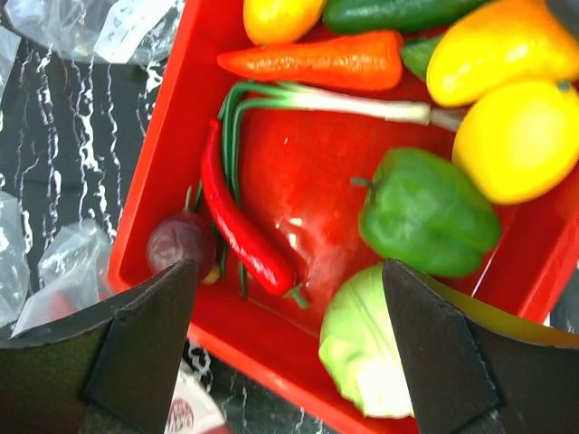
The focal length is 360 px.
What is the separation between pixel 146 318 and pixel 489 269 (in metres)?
0.24

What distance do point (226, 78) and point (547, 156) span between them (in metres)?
0.24

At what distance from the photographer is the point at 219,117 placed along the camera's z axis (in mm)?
309

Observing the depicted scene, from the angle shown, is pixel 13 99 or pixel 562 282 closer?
pixel 562 282

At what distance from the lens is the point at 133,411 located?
0.09 metres

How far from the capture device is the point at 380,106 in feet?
0.88

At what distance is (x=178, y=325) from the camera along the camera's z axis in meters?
0.13

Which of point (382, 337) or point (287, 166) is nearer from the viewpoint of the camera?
point (382, 337)

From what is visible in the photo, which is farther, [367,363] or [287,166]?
[287,166]

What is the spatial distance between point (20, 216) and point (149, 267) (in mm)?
271

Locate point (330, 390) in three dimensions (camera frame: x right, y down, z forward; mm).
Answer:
(27, 121, 251)

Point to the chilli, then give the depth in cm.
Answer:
[238,227], 29.2 cm

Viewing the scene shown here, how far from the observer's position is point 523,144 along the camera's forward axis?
0.19 meters

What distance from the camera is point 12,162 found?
0.44m

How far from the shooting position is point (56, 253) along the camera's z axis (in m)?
0.42

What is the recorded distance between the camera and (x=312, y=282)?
31.1 cm

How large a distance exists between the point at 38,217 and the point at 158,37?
0.27m

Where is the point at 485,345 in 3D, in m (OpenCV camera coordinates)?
(0.039, 0.025, 0.071)
